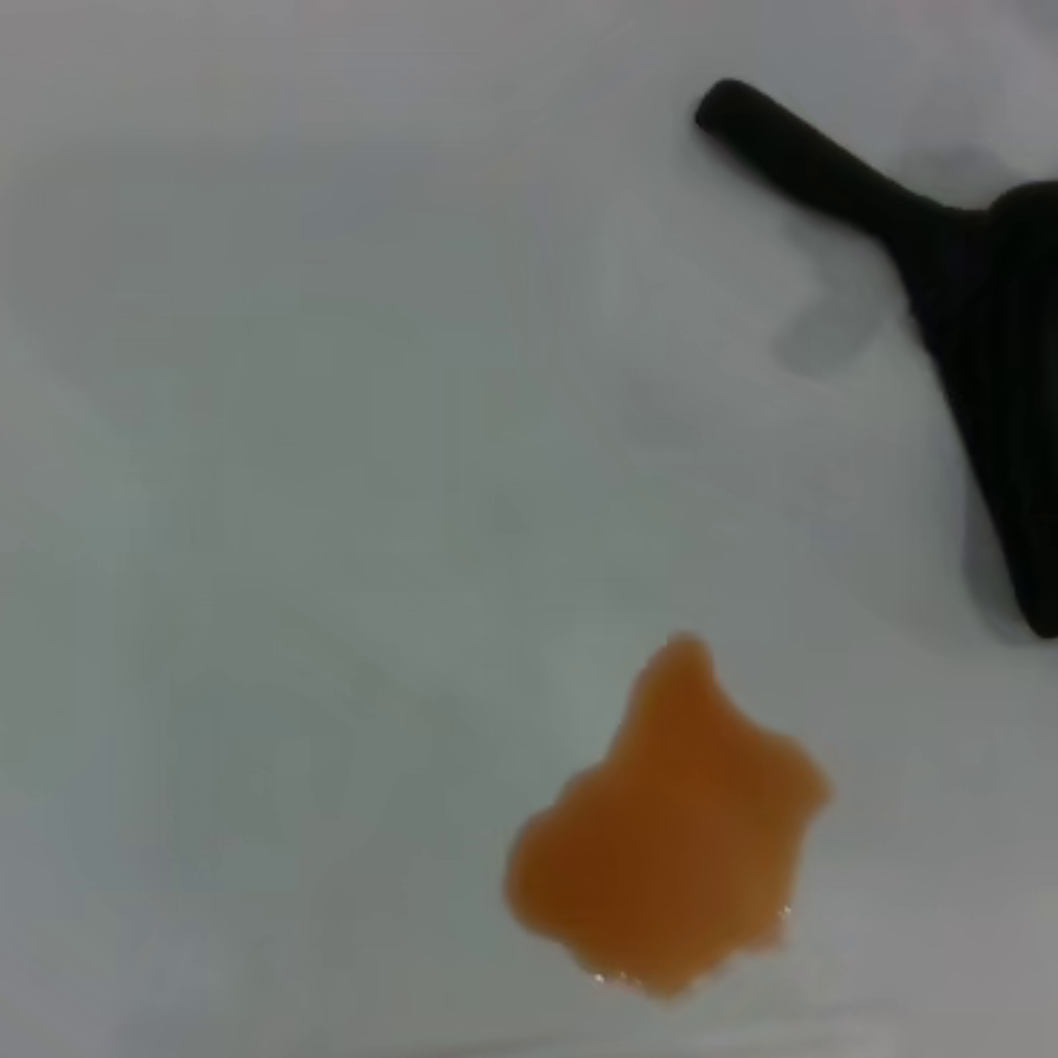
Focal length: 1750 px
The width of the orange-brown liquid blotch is 38 millimetres.
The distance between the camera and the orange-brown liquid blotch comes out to 281 millimetres.
